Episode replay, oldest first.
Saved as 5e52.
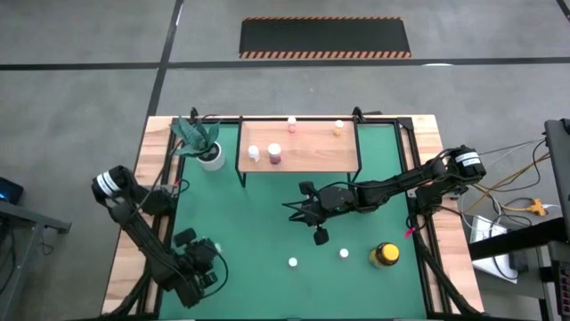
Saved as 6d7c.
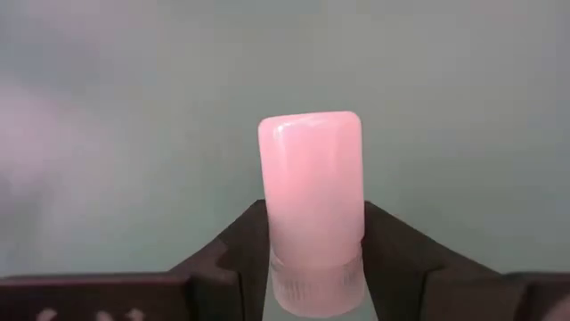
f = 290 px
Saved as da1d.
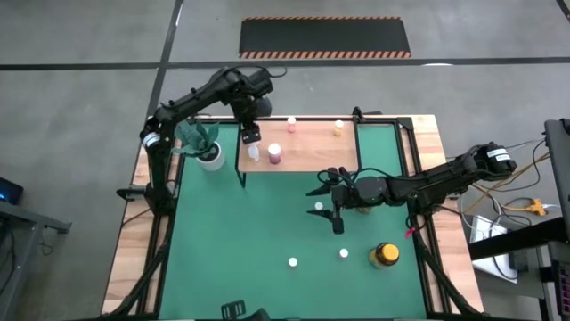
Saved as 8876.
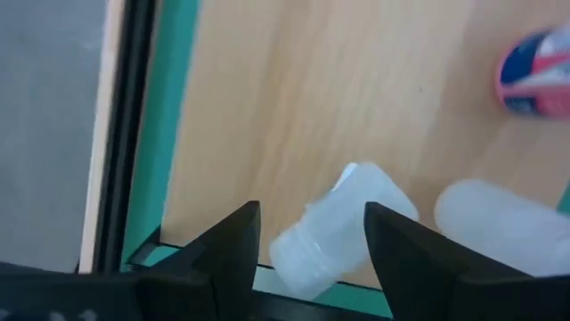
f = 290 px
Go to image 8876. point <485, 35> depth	13 centimetres
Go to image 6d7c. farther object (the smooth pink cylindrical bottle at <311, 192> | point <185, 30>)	point <185, 30>
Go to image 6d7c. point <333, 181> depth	9 centimetres
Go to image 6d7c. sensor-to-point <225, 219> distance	15 centimetres
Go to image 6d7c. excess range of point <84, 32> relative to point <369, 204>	7 centimetres
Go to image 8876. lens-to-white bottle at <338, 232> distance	14 centimetres
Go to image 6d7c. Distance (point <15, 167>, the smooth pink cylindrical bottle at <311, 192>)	19 centimetres
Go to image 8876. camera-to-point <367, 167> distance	14 centimetres
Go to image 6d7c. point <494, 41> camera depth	13 centimetres
